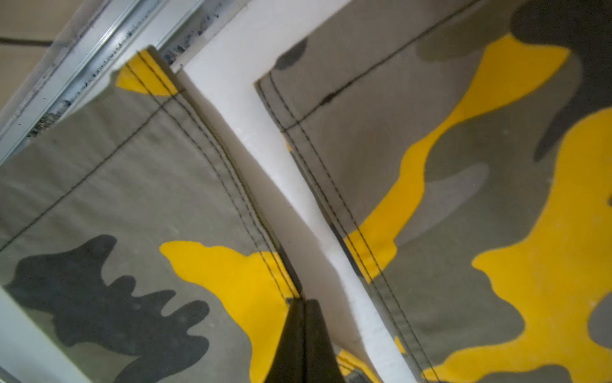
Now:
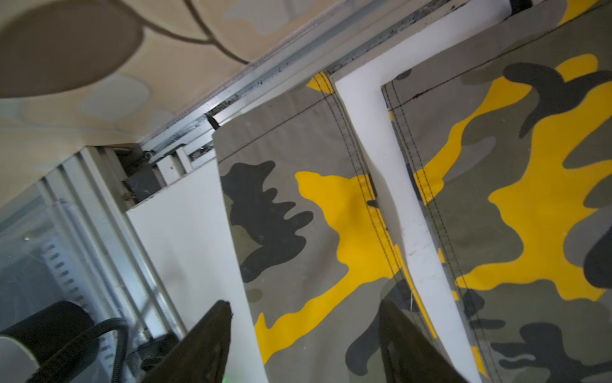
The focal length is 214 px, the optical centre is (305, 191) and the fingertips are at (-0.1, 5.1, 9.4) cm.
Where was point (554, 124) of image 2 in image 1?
[601, 131]
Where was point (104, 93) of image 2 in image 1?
out of view
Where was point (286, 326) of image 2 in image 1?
out of view
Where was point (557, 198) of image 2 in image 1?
[588, 255]
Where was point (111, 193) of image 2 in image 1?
out of view
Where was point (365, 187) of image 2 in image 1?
[278, 274]
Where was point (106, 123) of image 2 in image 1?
out of view
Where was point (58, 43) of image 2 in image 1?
out of view
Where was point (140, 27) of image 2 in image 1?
out of view
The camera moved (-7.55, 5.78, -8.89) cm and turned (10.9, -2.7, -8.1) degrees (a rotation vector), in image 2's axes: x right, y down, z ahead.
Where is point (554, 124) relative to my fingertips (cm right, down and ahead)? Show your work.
Match in image 1: (601, 131)
Lens distortion: small
With the camera's turn undone = (601, 131) rotated by (-10.9, 2.7, 8.1) degrees = (630, 215)
Disparity in y = 215 - 124 = 91 px
Pixels from centre = 215 - 191 = 24 px
Depth = (focal length * move down - pixels from centre * move ahead) / disparity = (214 * 5.78 - 24 * (-8.89)) / 91 = (1236.92 - (-213.36)) / 91 = 1450.28 / 91 = 15.9 cm
Right of the camera ~ 18.6 cm
Down from the camera ~ -4.6 cm
Offset = (right, down, depth) - fingertips = (18.6, -4.6, 15.9) - (-0.1, 5.1, 9.4) = (18.7, -9.7, 6.5) cm
Between the fingers? no
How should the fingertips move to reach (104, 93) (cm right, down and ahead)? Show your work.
Match in image 1: out of view, so can't triangulate
Depth ~ 18.0 cm
Right of the camera ~ -17.0 cm
Down from the camera ~ -7.7 cm
Offset = (right, down, depth) - fingertips = (-17.0, -7.7, 18.0) - (-0.1, 5.1, 9.4) = (-16.9, -12.8, 8.6) cm
Between the fingers? no
